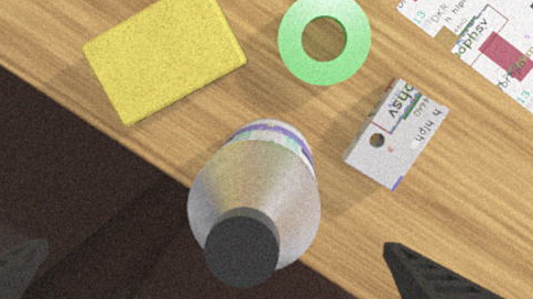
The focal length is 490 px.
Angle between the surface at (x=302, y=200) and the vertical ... 29°
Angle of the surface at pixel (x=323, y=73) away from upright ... 90°
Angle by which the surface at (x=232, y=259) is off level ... 0°
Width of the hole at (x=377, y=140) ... 11 millimeters
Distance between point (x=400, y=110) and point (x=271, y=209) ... 166 millimeters
